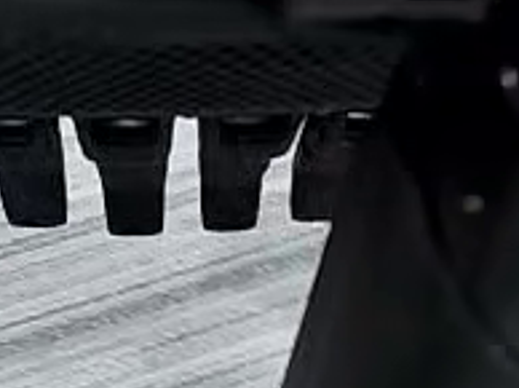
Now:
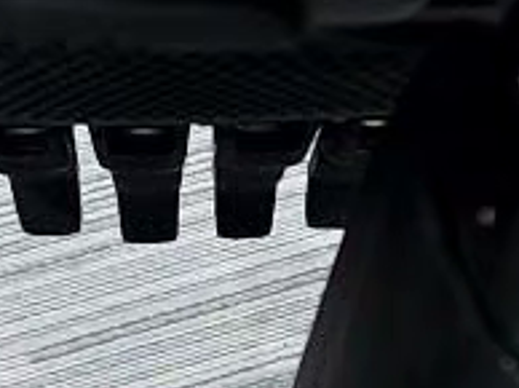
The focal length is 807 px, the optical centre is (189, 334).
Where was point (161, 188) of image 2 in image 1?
moved
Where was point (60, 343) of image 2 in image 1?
out of view
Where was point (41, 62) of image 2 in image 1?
on the gripper
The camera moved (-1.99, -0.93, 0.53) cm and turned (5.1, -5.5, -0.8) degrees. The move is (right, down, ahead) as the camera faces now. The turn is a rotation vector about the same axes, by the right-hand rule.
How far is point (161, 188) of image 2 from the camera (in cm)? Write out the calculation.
In image 1: it moved, so can't triangulate
Estimated depth ≈ 16.2 cm
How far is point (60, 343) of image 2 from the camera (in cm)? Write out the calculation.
In image 1: out of view, so can't triangulate
Estimated depth ≈ 60.5 cm
